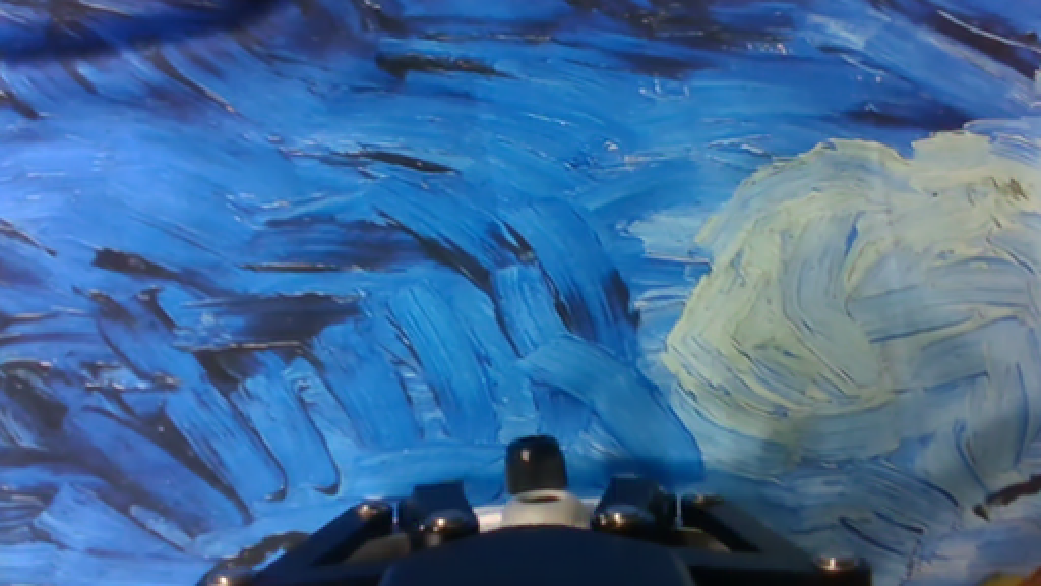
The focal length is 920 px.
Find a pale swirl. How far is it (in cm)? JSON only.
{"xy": [893, 322], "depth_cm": 43.1}
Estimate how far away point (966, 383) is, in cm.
43.0
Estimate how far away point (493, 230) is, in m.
0.427
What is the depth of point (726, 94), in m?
0.435
